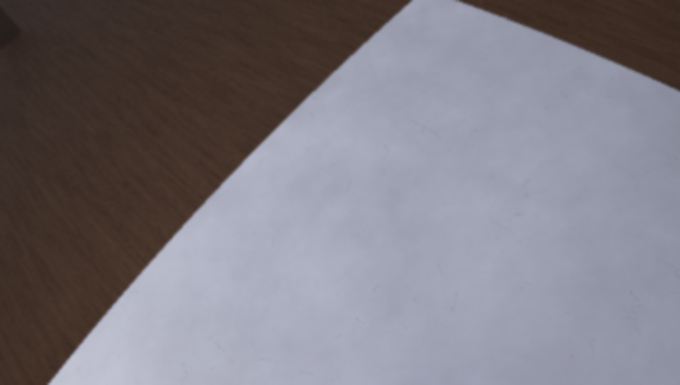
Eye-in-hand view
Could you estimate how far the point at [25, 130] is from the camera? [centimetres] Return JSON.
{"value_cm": 256.1}
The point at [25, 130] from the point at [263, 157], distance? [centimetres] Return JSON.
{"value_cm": 233.9}
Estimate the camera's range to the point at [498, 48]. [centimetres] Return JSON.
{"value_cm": 52.0}
